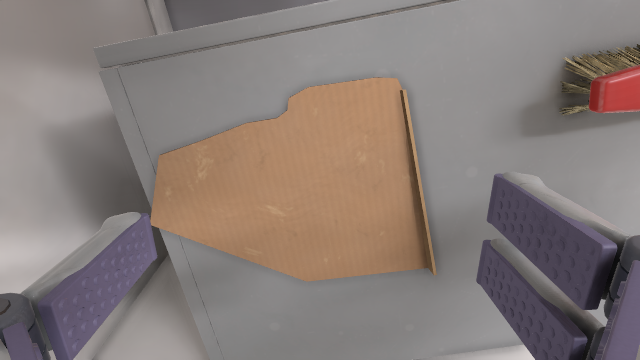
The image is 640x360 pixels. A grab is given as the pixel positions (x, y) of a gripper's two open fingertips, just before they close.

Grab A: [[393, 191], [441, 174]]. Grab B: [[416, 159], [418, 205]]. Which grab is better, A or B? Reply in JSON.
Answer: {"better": "A", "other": "too_narrow"}

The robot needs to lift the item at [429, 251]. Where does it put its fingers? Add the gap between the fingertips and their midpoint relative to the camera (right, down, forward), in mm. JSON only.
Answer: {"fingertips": [[405, 191], [432, 185]], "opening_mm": 27, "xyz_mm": [100, 8, 355]}

